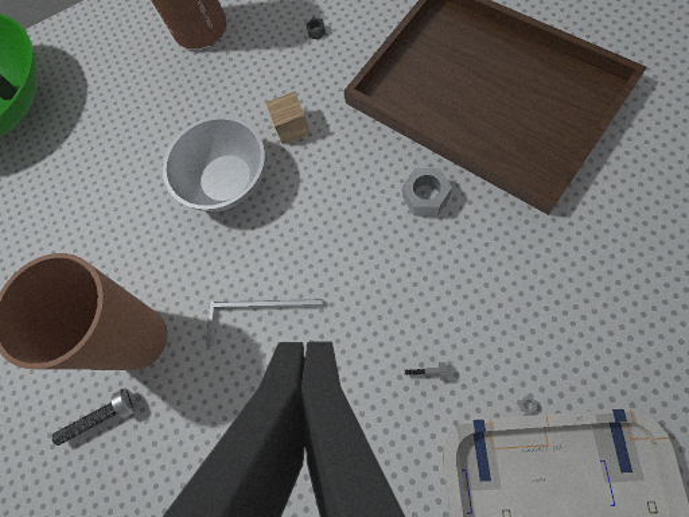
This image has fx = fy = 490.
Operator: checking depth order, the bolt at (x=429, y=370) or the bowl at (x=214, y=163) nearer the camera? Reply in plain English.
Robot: Of the bolt at (x=429, y=370) and the bowl at (x=214, y=163), the shallower in depth is the bolt.
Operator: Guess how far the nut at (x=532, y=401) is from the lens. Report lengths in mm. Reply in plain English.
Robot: In this image, the depth of the nut at (x=532, y=401) is roughly 317 mm.
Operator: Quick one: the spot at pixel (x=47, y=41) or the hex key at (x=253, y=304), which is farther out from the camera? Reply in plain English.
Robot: For the hex key at (x=253, y=304) versus the spot at pixel (x=47, y=41), the deeper object is the spot at pixel (x=47, y=41).
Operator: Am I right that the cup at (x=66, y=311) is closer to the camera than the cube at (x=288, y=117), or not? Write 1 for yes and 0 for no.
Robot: 1
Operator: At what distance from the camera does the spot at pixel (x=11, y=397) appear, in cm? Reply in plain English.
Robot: The camera sees the spot at pixel (x=11, y=397) at a depth of 37 cm.
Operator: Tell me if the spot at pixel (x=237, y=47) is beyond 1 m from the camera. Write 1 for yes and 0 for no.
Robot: 0
